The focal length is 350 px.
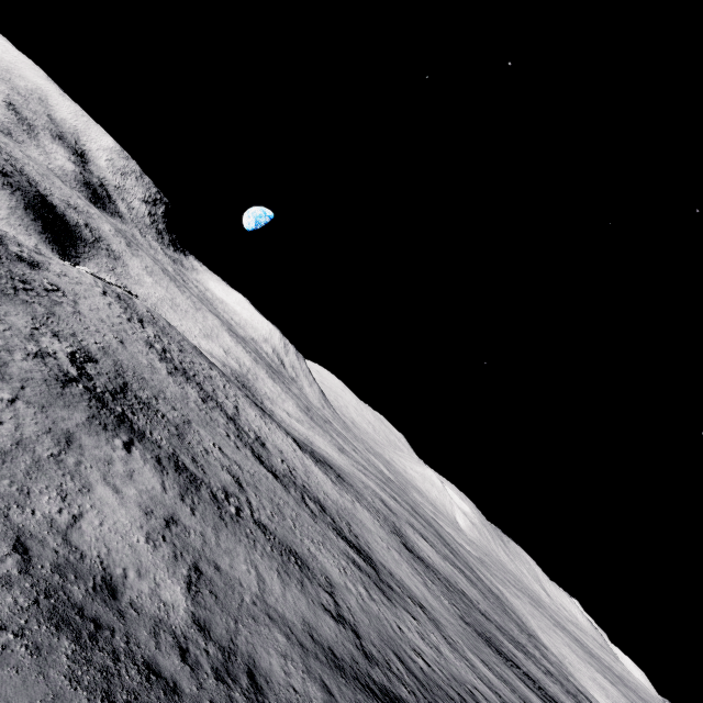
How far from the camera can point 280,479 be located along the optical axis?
28375 millimetres

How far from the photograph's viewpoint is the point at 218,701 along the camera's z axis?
23.3 feet

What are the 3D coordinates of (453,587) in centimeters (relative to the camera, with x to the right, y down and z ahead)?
(1350, 3130, 4669)

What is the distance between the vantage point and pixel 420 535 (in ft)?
216

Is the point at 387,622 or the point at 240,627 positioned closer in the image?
the point at 240,627

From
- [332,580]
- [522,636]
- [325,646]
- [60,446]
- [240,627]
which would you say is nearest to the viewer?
[240,627]

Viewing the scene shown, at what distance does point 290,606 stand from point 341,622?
10.2ft

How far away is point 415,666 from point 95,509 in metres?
15.2

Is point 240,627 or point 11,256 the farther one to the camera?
point 11,256

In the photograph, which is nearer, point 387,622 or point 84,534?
point 84,534

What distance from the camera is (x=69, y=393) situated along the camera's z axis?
48.0 feet

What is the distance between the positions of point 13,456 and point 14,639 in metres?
5.68

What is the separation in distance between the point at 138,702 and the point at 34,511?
5.16 meters

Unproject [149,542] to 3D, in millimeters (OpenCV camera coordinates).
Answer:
(-5860, 5540, 10219)

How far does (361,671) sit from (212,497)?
8891mm

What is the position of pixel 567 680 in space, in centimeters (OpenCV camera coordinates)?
(3387, 5162, 5516)

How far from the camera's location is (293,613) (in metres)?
12.5

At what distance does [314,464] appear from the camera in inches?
1811

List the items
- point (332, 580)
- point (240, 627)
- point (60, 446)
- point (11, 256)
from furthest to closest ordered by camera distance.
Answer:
point (11, 256)
point (332, 580)
point (60, 446)
point (240, 627)

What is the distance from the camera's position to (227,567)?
12062mm

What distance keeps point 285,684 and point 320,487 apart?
1144 inches

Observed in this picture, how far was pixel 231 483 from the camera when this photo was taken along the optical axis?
1925 centimetres

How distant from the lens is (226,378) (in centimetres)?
5147
